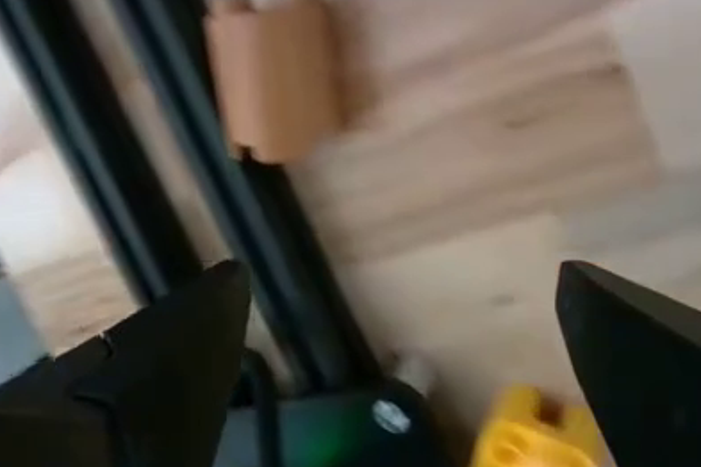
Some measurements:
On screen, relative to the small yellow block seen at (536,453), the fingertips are higher.
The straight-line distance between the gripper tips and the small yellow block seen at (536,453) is 8.2 centimetres.
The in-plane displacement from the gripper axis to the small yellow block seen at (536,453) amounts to 3.8 centimetres to the right and 6.7 centimetres down.
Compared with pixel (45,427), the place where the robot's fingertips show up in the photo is higher.
